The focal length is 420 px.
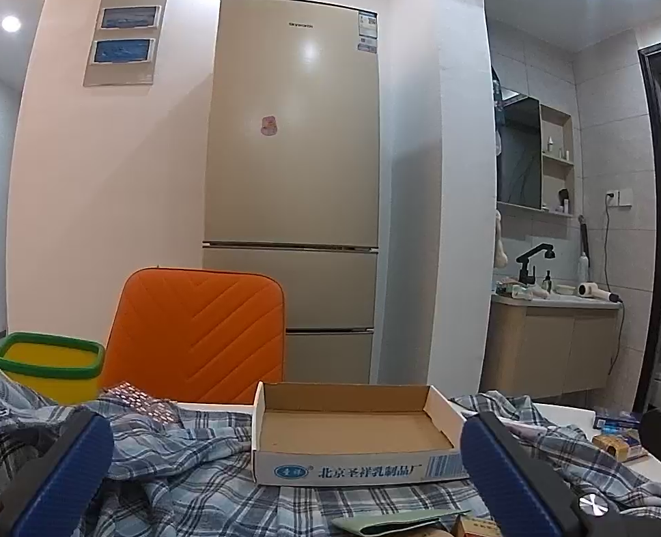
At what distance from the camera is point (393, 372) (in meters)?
1.724

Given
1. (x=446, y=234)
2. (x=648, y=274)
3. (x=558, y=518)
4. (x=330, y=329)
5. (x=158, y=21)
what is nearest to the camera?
(x=558, y=518)

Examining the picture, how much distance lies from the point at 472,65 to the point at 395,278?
3.105ft

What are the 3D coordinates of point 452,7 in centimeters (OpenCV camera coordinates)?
(51.2, -104.5, 140.1)

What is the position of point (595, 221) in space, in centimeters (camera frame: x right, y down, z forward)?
(150.7, -28.4, 202.5)

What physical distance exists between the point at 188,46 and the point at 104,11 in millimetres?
479

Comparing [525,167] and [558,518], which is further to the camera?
[525,167]

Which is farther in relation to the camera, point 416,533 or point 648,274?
point 648,274

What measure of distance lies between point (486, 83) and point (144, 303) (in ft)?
4.689

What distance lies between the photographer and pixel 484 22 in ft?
4.696

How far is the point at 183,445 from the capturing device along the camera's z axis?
407 mm

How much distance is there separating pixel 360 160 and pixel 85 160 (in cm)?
114.6

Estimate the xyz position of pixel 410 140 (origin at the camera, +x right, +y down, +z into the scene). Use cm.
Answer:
(33.7, -52.7, 166.2)

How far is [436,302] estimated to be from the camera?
1438mm

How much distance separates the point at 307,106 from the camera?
1.211 m

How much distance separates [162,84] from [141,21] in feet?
1.188

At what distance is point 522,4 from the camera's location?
1785mm

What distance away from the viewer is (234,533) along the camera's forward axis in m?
0.274

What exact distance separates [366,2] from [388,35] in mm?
215

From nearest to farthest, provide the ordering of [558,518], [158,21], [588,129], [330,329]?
[558,518]
[330,329]
[158,21]
[588,129]

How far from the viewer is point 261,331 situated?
75.1cm

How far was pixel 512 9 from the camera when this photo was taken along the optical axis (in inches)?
73.05

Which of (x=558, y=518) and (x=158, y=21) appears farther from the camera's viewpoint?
(x=158, y=21)
